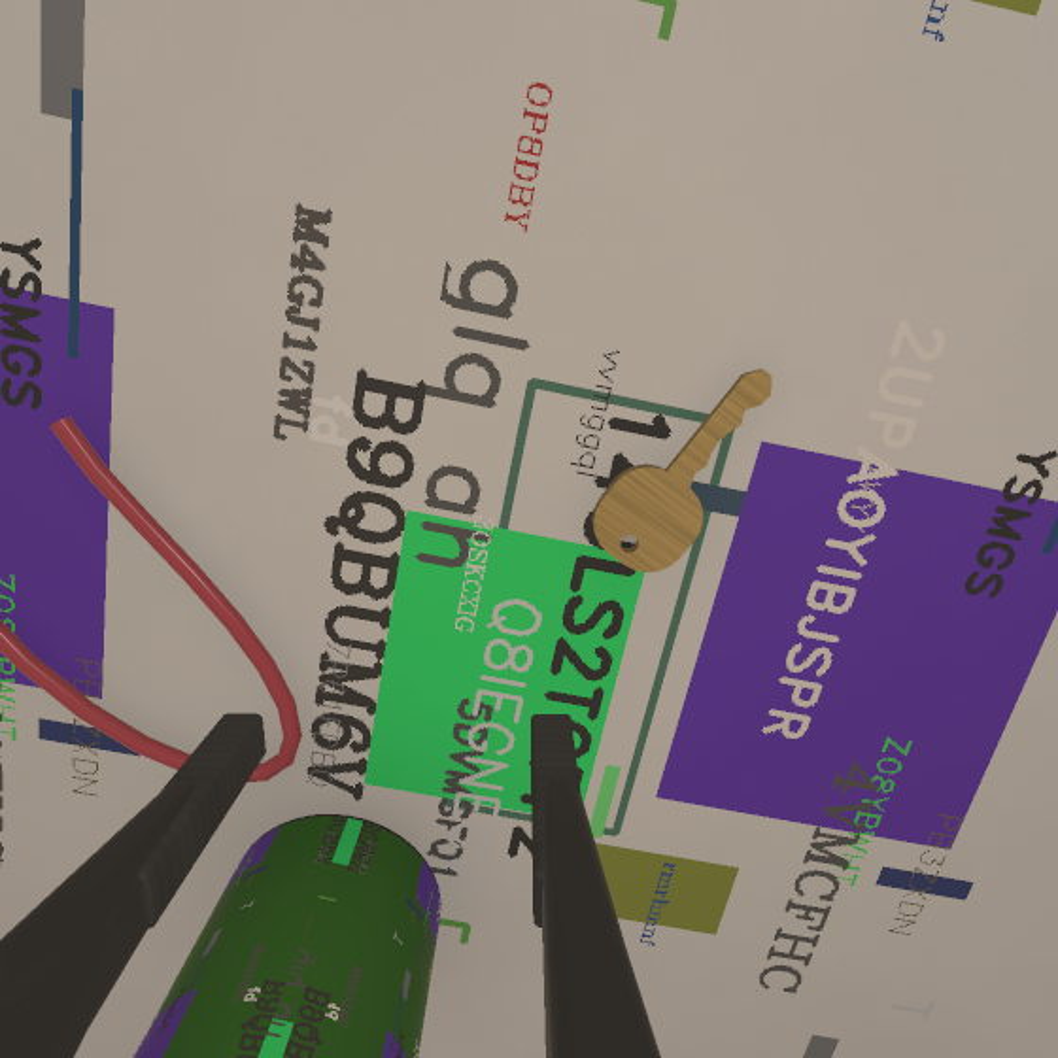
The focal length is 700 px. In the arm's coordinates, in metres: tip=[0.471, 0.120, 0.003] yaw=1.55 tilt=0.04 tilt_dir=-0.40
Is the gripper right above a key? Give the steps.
Key: at (665, 492)
Going straight down, the gripper lands at: (434, 626)
Gap right in the picture ≈ 0.051 m
Gap up in the picture ≈ 0.033 m
Picture right, in the arm's axes = (cos(yaw), sin(yaw)) = (cos(1.55), sin(1.55)) = (0.021, 1.000)
Picture up, in the arm's axes = (-sin(yaw), cos(yaw)) = (-1.000, 0.021)
Move = gap right × picture right + gap up × picture up = 0.051 × (0.021, 1.000) + 0.033 × (-1.000, 0.021) = (-0.032, 0.052) m
Target = tip + move = (0.471, 0.120) + (-0.032, 0.052) = (0.439, 0.172) m
Distance to move = √((-0.032)² + 0.052²) = 0.061 m
Lined up (within 0.02 m)? 0.061 ≥ 0.02, so no
